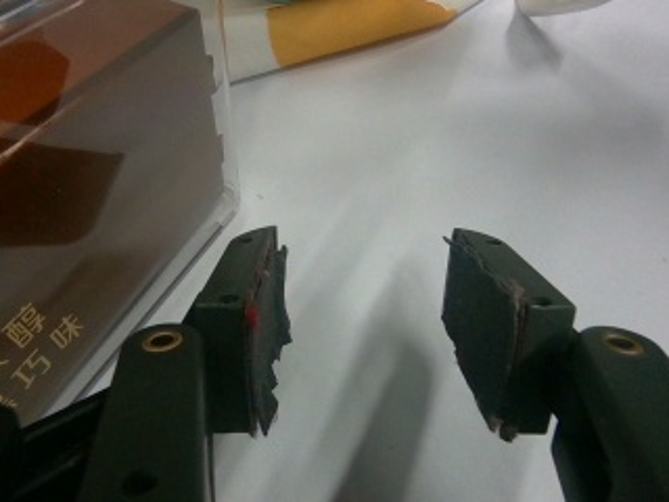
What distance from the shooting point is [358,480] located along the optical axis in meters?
0.101

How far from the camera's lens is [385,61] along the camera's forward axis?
0.194m

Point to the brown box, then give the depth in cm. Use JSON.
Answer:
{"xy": [13, 210], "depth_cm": 6.8}

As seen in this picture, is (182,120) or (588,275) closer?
(182,120)

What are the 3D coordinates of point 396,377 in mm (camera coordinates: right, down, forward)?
(16, 32, 116)

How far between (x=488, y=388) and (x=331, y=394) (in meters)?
0.043

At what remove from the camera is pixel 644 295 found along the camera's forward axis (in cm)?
13.8

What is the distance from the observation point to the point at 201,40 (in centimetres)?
9.6

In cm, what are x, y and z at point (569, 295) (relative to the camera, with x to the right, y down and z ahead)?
(6.8, 1.3, 13.3)

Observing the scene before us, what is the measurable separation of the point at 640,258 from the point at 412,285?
0.250 feet

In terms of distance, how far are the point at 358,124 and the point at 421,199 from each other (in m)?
0.040

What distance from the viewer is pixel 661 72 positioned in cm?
21.0

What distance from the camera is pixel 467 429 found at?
11.0cm

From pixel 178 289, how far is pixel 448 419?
77mm

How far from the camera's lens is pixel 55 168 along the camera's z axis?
0.239ft

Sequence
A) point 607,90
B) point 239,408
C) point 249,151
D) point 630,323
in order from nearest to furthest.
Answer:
point 239,408
point 630,323
point 249,151
point 607,90

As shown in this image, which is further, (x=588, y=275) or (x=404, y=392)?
(x=588, y=275)

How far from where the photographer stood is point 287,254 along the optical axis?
132mm
